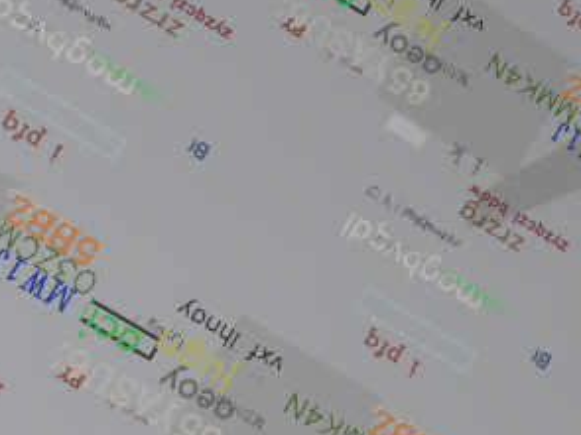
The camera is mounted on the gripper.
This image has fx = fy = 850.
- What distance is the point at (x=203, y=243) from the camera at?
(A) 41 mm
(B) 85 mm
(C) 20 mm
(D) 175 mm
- D
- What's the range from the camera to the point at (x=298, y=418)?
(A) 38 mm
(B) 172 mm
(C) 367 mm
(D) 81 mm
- B
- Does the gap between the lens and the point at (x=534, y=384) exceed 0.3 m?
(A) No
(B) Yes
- A
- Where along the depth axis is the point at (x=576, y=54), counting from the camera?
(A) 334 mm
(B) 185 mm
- B
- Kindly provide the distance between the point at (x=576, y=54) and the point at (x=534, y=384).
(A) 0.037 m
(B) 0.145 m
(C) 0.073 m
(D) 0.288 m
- C
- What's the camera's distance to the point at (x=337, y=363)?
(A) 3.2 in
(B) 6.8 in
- B
